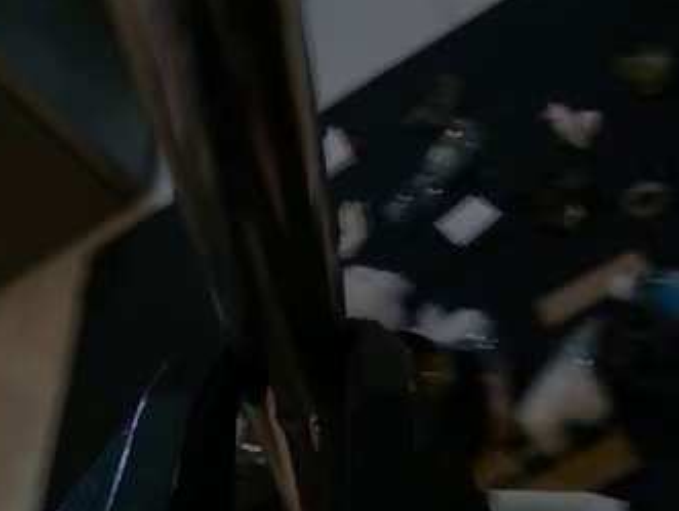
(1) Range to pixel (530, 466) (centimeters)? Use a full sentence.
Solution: In camera coordinates, pixel (530, 466) has a depth of 85.1 centimeters.
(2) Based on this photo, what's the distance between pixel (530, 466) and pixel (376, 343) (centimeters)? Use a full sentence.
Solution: The straight-line distance between pixel (530, 466) and pixel (376, 343) is 80.3 centimeters.
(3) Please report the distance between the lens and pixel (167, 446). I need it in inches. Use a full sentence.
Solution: Relative to the camera, pixel (167, 446) sits at a depth of 3.2 inches.
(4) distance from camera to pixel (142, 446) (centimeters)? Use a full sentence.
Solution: Pixel (142, 446) is at a depth of 8.2 centimeters.
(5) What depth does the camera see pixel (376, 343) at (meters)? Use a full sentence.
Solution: The estimated depth of pixel (376, 343) from the camera is 0.099 meters.
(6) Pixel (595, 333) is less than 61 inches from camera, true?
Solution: yes
